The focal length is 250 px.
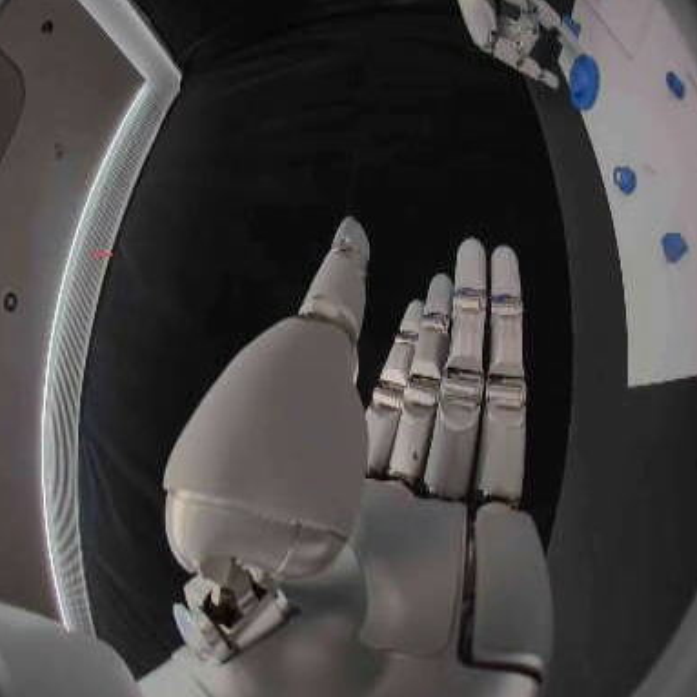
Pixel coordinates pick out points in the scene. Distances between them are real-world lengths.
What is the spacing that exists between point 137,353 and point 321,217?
782 millimetres

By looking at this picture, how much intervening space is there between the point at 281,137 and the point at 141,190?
85.9cm

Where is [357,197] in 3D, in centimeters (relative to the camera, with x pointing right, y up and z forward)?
(2.7, 32.3, 62.3)

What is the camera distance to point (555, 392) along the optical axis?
0.419 meters

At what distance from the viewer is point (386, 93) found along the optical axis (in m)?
0.666

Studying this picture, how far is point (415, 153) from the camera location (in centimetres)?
60.5

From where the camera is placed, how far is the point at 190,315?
697mm

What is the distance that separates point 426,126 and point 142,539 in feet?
4.790

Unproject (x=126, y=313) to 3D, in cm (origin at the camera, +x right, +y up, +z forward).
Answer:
(-91.2, 10.5, 77.7)

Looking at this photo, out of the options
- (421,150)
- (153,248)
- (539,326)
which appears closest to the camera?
(539,326)

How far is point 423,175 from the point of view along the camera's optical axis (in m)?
0.589

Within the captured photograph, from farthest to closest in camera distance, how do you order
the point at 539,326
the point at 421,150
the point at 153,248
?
the point at 153,248 > the point at 421,150 > the point at 539,326

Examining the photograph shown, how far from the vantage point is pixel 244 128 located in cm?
79.4

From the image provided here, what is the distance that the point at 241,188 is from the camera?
73.4 centimetres

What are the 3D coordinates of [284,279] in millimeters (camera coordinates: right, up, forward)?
(-167, 146, 637)

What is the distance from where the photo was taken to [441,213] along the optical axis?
56.1cm

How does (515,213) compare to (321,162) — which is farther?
(321,162)

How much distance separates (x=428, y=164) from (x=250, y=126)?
70.6 centimetres

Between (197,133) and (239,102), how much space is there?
0.239 metres

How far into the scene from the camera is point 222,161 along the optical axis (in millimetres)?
785

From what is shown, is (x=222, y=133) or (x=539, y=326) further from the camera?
(x=222, y=133)

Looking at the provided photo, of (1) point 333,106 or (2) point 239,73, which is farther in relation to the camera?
(2) point 239,73

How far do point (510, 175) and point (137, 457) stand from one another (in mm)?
1377
